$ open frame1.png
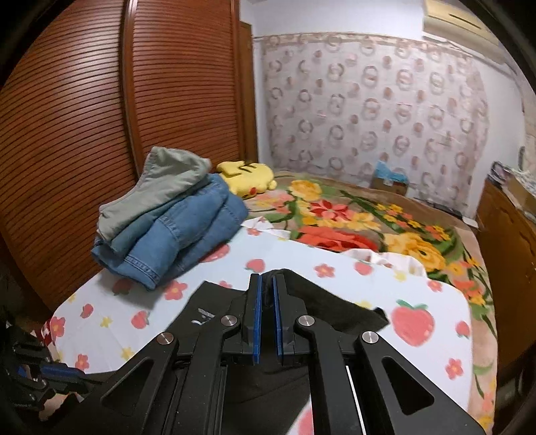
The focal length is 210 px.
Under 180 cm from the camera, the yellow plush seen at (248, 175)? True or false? true
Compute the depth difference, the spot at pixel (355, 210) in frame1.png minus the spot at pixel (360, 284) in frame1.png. 70.3 cm
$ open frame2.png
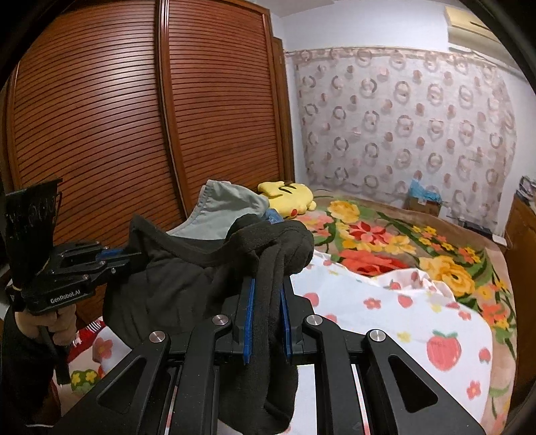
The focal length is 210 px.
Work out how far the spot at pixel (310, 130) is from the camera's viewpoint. 191.3 cm
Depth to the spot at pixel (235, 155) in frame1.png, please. 115.4 cm
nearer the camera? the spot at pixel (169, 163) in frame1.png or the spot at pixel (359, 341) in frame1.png the spot at pixel (359, 341) in frame1.png
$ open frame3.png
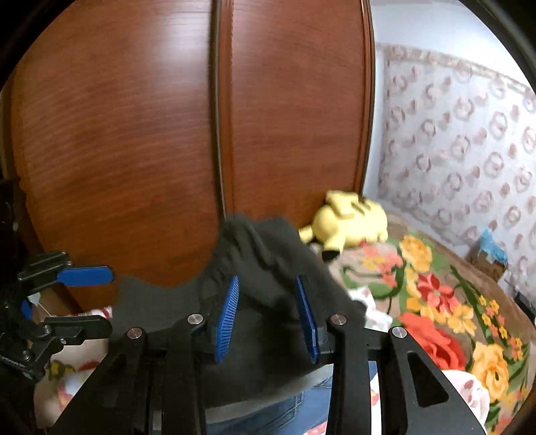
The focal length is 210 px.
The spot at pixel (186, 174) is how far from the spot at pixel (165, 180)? 5.6 cm
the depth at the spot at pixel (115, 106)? 31.5 cm
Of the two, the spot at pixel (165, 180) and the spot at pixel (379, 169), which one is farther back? the spot at pixel (379, 169)
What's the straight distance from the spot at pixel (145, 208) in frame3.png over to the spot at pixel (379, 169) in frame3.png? 190.8 cm
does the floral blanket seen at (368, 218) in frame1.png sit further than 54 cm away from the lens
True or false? true
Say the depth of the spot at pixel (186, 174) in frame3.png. 50.0 cm
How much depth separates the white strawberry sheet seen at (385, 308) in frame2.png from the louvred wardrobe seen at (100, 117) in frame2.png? 15.3 cm
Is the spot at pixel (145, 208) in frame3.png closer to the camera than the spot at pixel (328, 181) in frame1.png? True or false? true
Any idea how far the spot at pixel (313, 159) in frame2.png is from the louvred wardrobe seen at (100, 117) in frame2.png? 195.1 cm
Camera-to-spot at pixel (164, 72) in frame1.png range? 57.8 cm
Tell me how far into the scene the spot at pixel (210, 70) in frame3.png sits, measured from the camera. 39.4 cm
